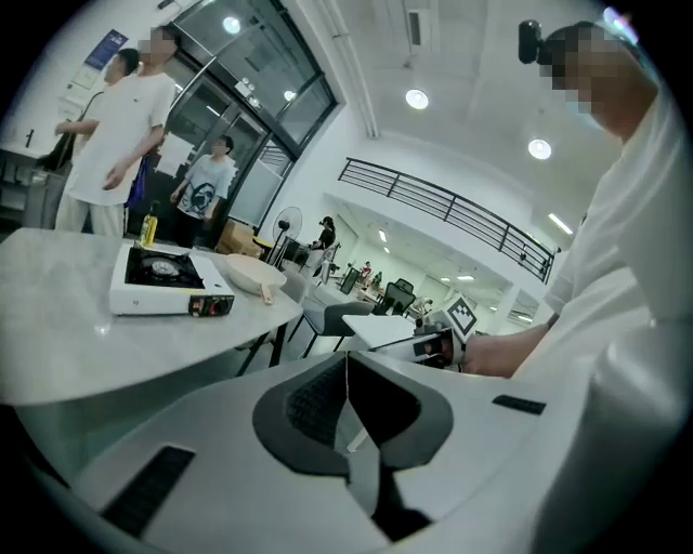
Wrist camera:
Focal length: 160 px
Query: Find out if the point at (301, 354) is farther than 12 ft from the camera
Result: nope
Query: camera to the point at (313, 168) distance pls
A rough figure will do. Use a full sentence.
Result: The distance from the camera to the point at (313, 168) comes out to 11 ft.
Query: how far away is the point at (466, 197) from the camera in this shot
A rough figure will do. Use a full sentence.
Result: The range from the camera to the point at (466, 197) is 10 ft.
